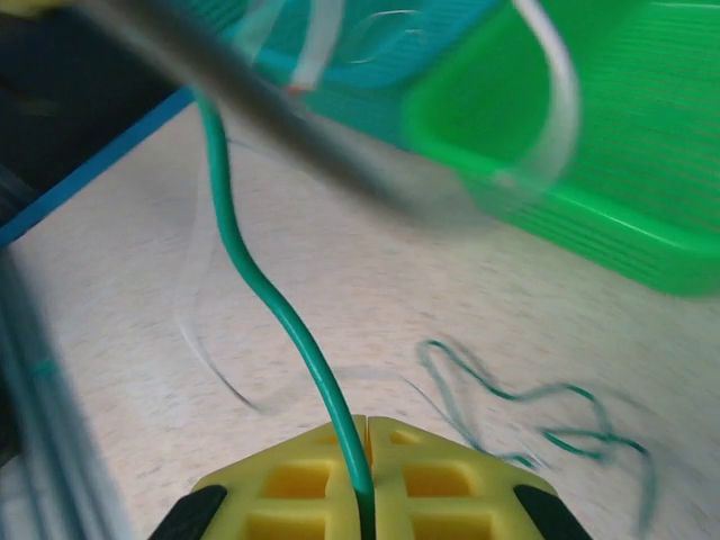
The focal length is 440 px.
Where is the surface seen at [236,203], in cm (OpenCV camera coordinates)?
(-13.5, -7.7, 47.7)

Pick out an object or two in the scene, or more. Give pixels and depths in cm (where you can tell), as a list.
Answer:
- green wire (264, 287)
- green basket (630, 147): 35.1 cm
- loose greenish wire (512, 394)

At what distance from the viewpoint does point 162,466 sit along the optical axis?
0.325 m

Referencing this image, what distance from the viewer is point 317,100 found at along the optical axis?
0.455 m

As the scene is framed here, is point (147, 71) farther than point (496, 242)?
Yes

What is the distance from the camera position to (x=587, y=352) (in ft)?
0.911

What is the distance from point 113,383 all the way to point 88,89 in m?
0.478

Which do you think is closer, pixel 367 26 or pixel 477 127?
pixel 477 127

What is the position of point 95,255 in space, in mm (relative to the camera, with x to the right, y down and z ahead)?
(-308, -22, 505)

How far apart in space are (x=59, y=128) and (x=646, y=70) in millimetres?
738

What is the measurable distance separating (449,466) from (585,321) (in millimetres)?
257

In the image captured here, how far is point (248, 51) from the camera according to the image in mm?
442

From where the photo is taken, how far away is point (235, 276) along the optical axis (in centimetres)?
41.4

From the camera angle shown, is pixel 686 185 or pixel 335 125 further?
pixel 335 125

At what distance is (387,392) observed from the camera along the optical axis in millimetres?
305

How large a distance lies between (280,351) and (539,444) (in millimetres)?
197

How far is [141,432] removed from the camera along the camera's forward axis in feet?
1.141

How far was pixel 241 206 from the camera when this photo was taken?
0.472m
